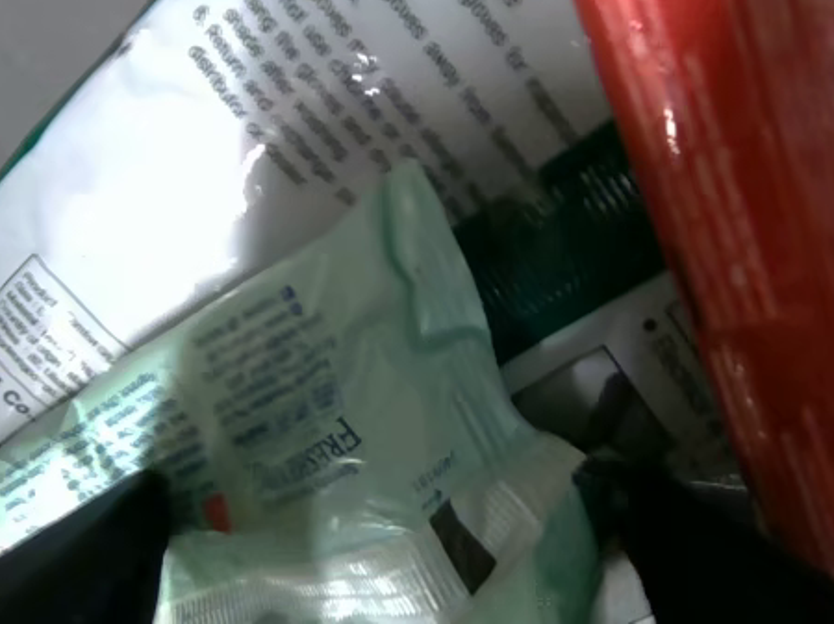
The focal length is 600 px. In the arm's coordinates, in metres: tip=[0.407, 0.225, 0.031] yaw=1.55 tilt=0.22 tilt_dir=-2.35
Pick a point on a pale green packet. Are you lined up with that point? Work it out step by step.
Pale green packet: at (336, 439)
Going straight down, the gripper lands at: (389, 504)
Gap right in the picture ≈ -0.005 m
Gap up in the picture ≈ 0.020 m
Picture right, in the arm's axes = (cos(yaw), sin(yaw)) = (cos(1.55), sin(1.55)) = (0.021, 1.000)
Picture up, in the arm's axes = (-sin(yaw), cos(yaw)) = (-1.000, 0.021)
Move = gap right × picture right + gap up × picture up = -0.005 × (0.021, 1.000) + 0.020 × (-1.000, 0.021) = (-0.020, -0.005) m
New position = tip + move = (0.407, 0.225) + (-0.020, -0.005) = (0.387, 0.220) m
Distance to move = √((-0.020)² + (-0.005)²) = 0.021 m
Lined up (within 0.02 m)? 0.021 ≥ 0.02, so no
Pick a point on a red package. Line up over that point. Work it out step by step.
Red package: at (781, 236)
Going straight down, the gripper lands at: (389, 504)
Gap right in the picture ≈ 0.043 m
Gap up in the picture ≈ 0.048 m
Picture right, in the arm's axes = (cos(yaw), sin(yaw)) = (cos(1.55), sin(1.55)) = (0.021, 1.000)
Picture up, in the arm's axes = (-sin(yaw), cos(yaw)) = (-1.000, 0.021)
Move = gap right × picture right + gap up × picture up = 0.043 × (0.021, 1.000) + 0.048 × (-1.000, 0.021) = (-0.047, 0.044) m
New position = tip + move = (0.407, 0.225) + (-0.047, 0.044) = (0.360, 0.269) m
Distance to move = √((-0.047)² + 0.044²) = 0.064 m
Lined up to begin with (within 0.02 m)? 0.064 ≥ 0.02, so no
